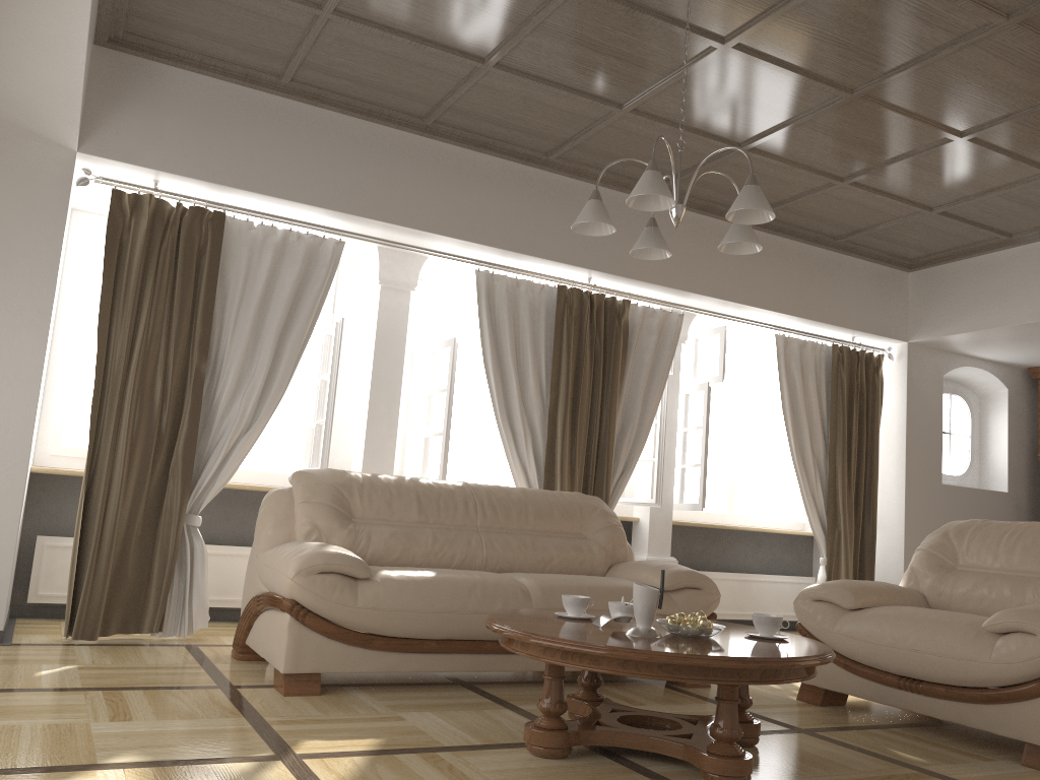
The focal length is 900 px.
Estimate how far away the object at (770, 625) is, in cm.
309.6
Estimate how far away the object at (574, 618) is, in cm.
325.4
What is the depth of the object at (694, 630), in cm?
297.9
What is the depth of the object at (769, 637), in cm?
309.6
